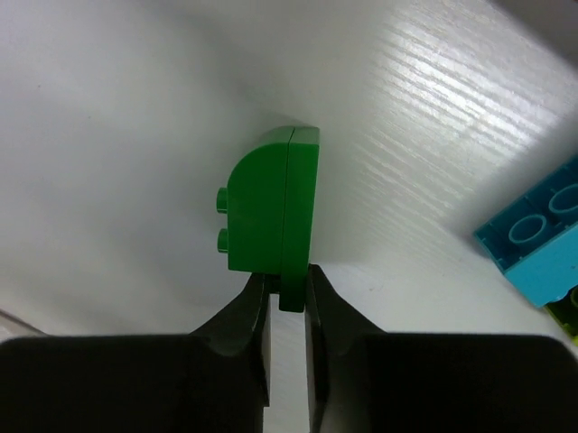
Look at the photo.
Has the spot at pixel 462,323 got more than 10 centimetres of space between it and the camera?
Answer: yes
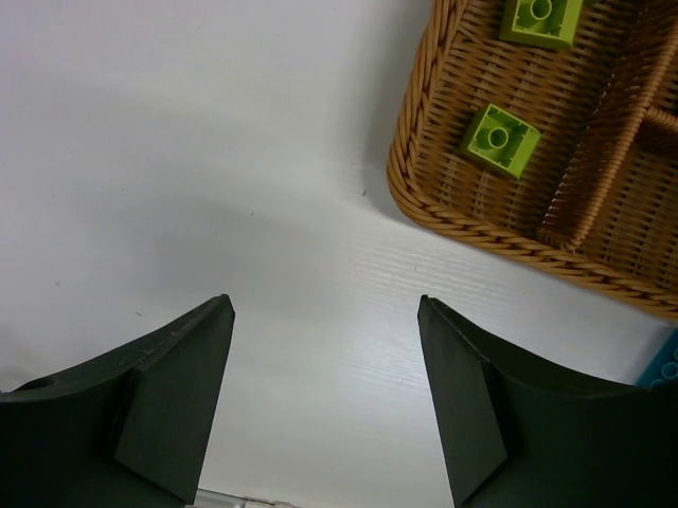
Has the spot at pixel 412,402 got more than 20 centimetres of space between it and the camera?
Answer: yes
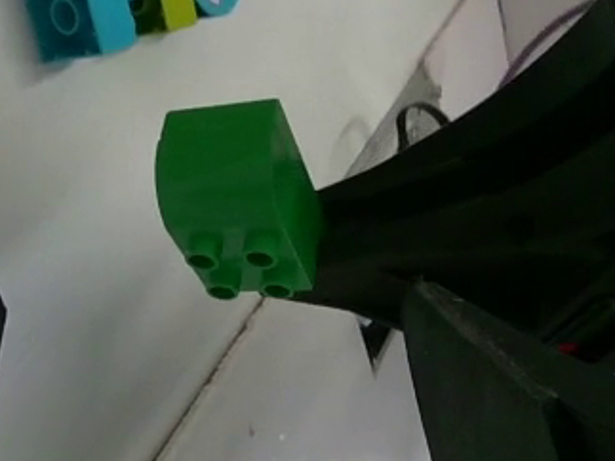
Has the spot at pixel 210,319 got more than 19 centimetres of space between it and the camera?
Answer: yes
